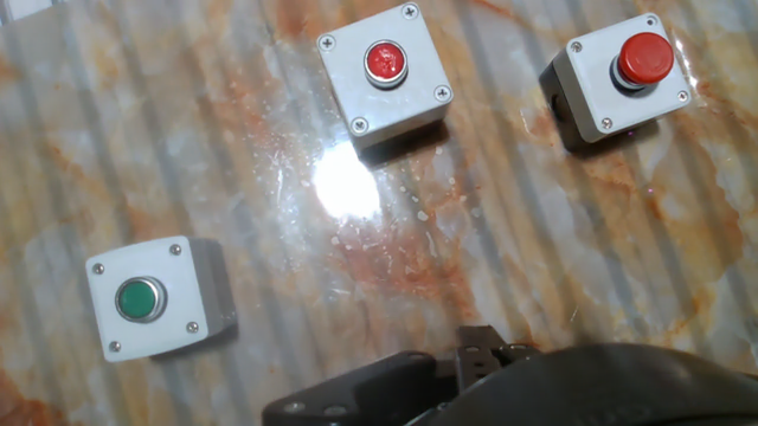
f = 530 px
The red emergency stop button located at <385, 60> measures 27 millimeters across.
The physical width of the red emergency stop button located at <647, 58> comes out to 36 millimeters.
